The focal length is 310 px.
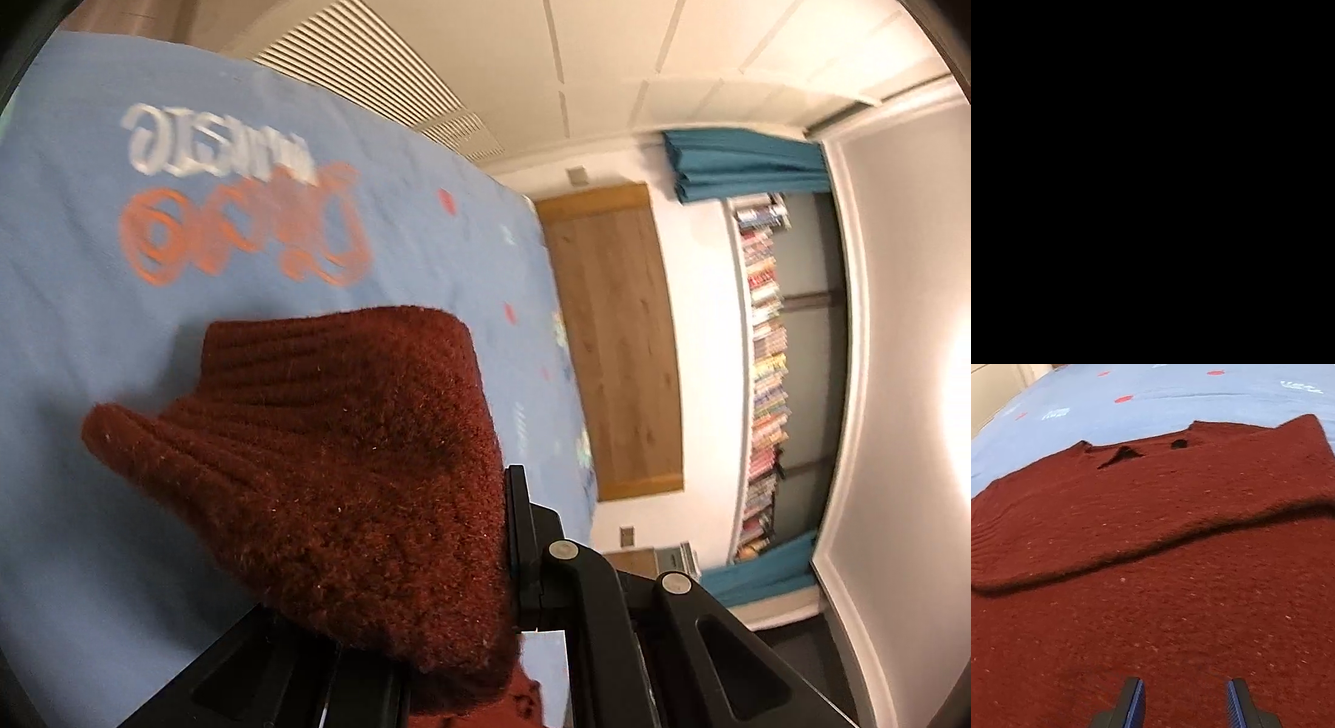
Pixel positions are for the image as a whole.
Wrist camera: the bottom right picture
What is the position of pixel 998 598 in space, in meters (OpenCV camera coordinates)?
(-0.155, 0.045, 0.280)

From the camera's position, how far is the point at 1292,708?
15.0 centimetres

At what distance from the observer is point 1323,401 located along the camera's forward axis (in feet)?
1.581

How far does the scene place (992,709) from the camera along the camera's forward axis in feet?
0.668

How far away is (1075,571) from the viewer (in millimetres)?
269

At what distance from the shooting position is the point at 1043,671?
21.3 cm

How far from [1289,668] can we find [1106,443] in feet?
1.410

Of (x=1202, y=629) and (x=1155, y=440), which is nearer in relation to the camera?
(x=1202, y=629)

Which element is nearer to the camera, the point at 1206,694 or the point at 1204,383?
the point at 1206,694

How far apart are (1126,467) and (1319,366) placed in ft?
2.468

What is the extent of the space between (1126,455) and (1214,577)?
0.770 ft

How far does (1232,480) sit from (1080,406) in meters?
0.566

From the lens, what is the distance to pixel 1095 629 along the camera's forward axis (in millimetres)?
225

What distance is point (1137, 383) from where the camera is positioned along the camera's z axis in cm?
74.5

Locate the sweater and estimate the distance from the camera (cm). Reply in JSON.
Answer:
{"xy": [1164, 582], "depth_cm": 23.6}

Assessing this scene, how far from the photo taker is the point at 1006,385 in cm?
160.6

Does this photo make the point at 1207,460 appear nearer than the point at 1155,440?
Yes

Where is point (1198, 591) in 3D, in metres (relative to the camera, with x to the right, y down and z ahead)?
(0.033, 0.033, 0.222)
